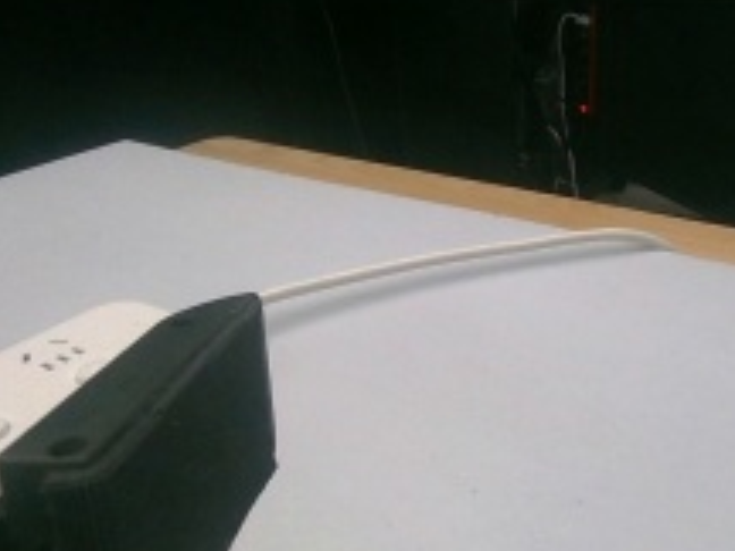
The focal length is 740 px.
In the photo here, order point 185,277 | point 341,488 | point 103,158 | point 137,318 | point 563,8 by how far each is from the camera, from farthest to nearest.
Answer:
1. point 563,8
2. point 103,158
3. point 185,277
4. point 137,318
5. point 341,488

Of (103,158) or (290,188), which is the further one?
(103,158)

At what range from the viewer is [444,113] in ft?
5.684

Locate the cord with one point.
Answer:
(454, 256)

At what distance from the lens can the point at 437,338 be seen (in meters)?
0.361

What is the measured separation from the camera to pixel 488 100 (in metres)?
1.711

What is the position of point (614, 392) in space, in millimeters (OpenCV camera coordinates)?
(106, 50, 304)

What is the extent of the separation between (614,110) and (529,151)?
1.540ft

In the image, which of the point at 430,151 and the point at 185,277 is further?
the point at 430,151

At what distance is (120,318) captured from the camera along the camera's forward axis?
0.348m

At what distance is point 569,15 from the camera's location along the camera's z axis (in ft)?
6.750

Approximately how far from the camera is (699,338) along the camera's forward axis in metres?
0.334

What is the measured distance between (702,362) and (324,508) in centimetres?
17.8

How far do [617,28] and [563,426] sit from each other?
2.063 m

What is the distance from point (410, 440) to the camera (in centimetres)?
29.2

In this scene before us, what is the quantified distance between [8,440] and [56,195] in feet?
1.196

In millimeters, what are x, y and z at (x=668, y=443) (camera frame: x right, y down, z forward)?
(116, 65, 270)

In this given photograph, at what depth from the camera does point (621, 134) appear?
220.3 centimetres
